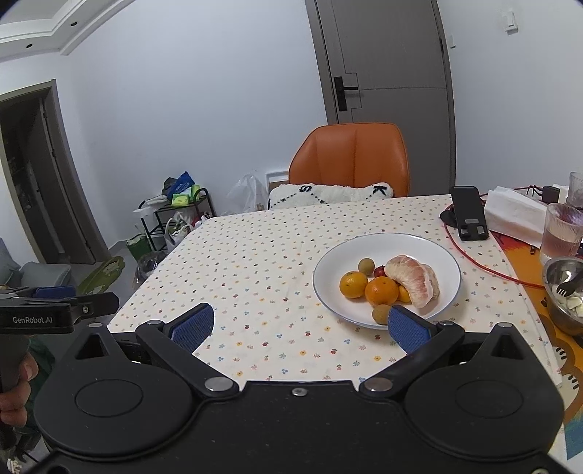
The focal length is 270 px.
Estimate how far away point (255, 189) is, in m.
1.79
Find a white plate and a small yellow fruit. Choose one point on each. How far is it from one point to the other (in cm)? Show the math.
White plate: at (343, 259), depth ≈ 42.6 cm
Small yellow fruit: at (353, 283), depth ≈ 35.5 cm
Gap across the image ≈ 2.9 cm
Depth gap = 42.6 - 35.5 = 7.1 cm
Distance = √(gap across the image² + depth gap²) = √(2.9² + 7.1²) = 7.7 cm
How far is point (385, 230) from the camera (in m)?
0.52
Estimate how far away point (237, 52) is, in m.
1.52
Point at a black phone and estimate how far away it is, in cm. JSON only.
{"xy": [468, 206], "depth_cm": 45.7}
